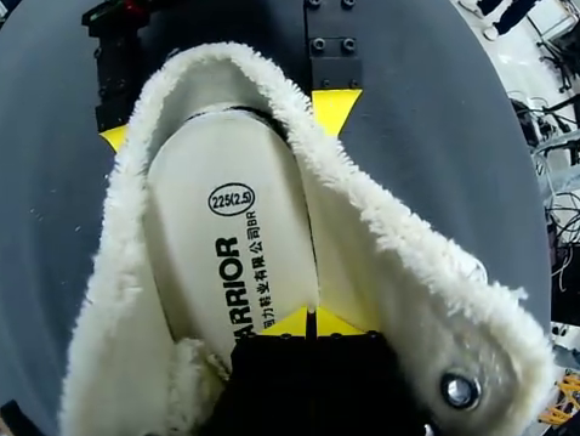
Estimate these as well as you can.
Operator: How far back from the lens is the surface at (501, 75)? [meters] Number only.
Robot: 1.142
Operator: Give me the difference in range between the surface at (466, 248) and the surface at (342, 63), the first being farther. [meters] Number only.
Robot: 0.040
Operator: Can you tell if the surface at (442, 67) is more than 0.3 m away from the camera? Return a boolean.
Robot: false
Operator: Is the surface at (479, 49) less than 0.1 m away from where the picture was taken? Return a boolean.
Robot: false
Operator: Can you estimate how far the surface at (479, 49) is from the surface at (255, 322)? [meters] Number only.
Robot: 0.277
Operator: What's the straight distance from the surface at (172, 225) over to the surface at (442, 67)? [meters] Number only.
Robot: 0.196
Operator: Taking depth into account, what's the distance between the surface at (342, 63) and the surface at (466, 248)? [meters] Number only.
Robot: 0.124
